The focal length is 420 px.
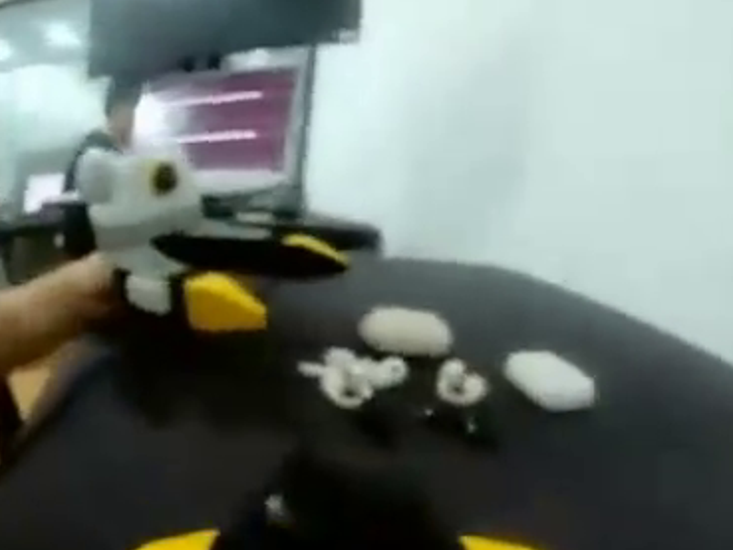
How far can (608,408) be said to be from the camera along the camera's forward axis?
0.232m

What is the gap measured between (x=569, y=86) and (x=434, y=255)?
1.979 feet

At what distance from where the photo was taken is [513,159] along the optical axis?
861 mm

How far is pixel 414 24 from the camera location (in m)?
1.201

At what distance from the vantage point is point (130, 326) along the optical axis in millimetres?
289

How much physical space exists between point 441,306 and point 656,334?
31.3 centimetres

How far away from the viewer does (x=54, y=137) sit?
193.1 centimetres

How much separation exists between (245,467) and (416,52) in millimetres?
1335

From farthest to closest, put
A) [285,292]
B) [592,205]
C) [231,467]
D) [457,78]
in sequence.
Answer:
[457,78]
[592,205]
[285,292]
[231,467]

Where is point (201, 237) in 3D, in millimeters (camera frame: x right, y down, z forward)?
(-116, -30, 284)

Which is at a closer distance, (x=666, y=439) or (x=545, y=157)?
(x=666, y=439)

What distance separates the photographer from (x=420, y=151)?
121.0cm

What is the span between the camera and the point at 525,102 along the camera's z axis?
808 millimetres

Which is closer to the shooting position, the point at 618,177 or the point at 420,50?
the point at 618,177

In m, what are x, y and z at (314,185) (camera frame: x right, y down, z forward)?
(-0.257, -0.462, 2.115)

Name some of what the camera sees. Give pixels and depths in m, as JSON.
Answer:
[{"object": "lit pink monitor screen", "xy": [227, 110], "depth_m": 0.733}]

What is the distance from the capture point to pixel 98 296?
261mm

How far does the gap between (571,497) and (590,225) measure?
64.3 cm
